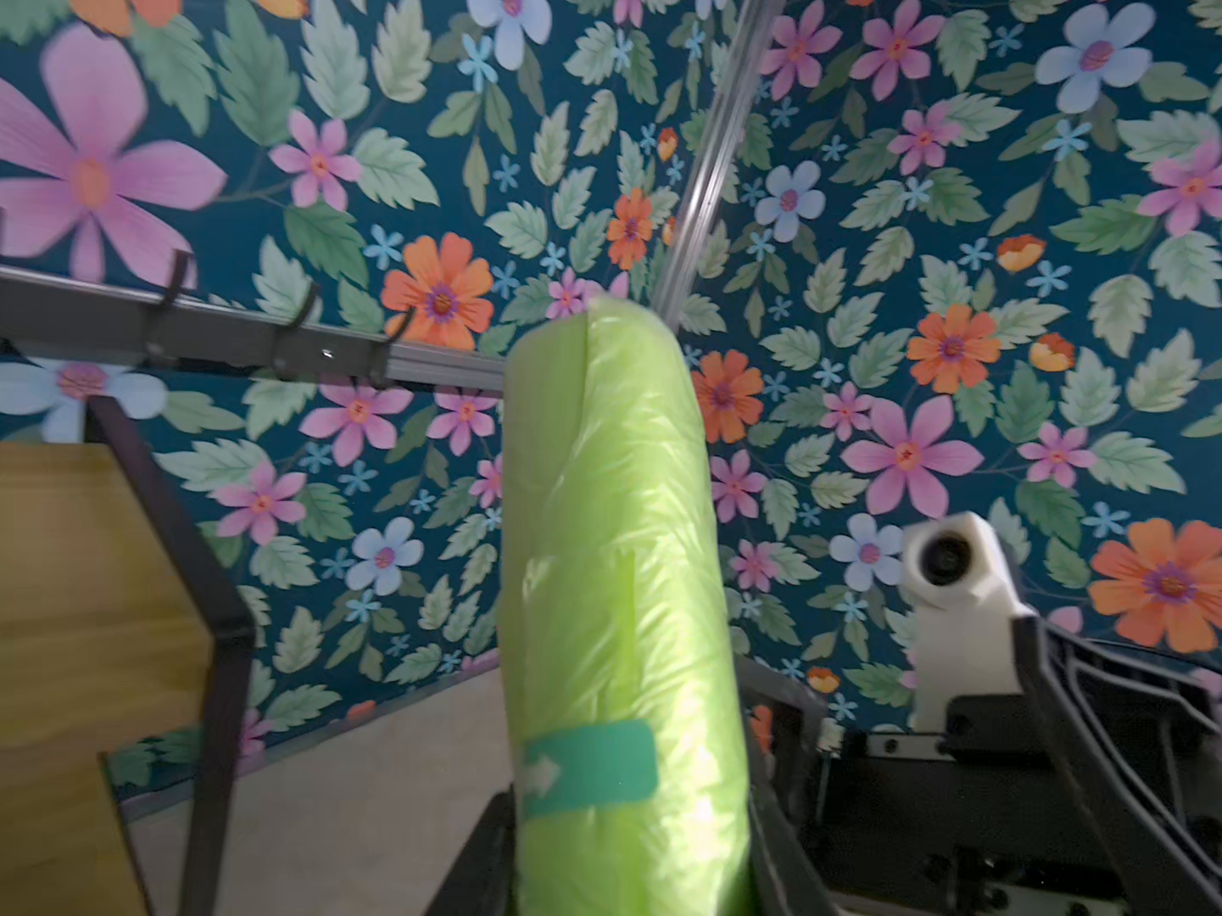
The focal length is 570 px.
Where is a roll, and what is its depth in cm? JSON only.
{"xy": [617, 559], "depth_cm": 8.5}
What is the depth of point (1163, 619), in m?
0.558
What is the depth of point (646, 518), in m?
0.088
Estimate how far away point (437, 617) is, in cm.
72.5
